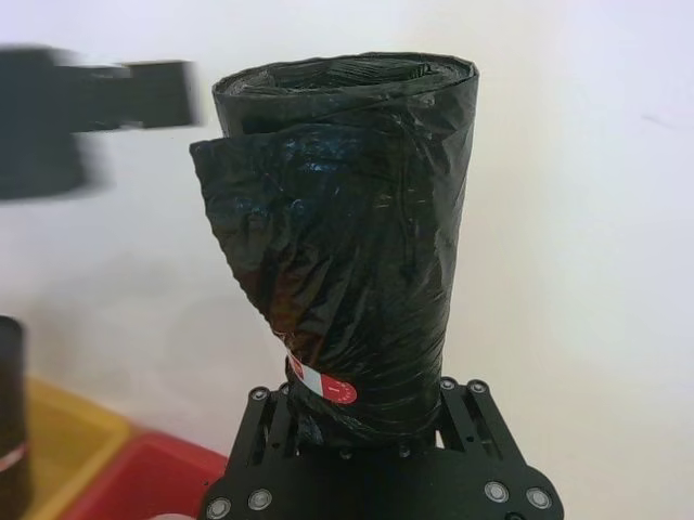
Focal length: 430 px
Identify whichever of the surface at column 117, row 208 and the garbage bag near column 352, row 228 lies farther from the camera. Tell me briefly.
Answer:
That would be the surface at column 117, row 208.
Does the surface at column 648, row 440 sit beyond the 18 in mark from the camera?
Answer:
nope
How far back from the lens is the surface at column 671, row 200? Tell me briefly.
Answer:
The depth is 8.2 in.
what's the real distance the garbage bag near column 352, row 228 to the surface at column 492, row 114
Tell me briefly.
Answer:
Estimated: 6.5 in.
